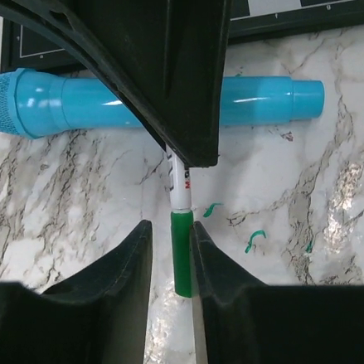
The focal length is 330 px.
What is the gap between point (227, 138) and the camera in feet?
0.773

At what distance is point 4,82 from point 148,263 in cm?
17.0

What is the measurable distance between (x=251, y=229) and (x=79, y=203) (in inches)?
4.95

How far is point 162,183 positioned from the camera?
235mm

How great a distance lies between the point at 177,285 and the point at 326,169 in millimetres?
132

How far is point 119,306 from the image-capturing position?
0.255 feet

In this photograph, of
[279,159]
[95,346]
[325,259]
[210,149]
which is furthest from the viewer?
[279,159]

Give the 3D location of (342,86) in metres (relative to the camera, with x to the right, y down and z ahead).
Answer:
(0.115, -0.069, 0.232)

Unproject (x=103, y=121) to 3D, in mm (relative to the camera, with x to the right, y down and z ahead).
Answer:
(-54, -42, 225)

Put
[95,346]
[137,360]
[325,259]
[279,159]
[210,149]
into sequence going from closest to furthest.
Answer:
[95,346] → [137,360] → [210,149] → [325,259] → [279,159]

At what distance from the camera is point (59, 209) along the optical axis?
24.2 cm

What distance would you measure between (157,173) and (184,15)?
0.420 feet

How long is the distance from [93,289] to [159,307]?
15.3cm

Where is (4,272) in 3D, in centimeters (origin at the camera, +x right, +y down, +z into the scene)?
(-13.0, 6.6, 23.6)

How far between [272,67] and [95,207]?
0.168 meters

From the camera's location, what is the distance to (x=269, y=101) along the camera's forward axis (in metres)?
0.209

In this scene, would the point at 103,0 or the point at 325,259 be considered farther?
the point at 325,259

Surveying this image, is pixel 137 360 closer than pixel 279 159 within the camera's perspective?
Yes

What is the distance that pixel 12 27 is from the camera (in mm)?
264

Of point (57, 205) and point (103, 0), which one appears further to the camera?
point (57, 205)

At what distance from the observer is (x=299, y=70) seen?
240 mm

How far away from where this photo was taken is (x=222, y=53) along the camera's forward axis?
131 mm

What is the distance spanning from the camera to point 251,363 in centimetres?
3.5
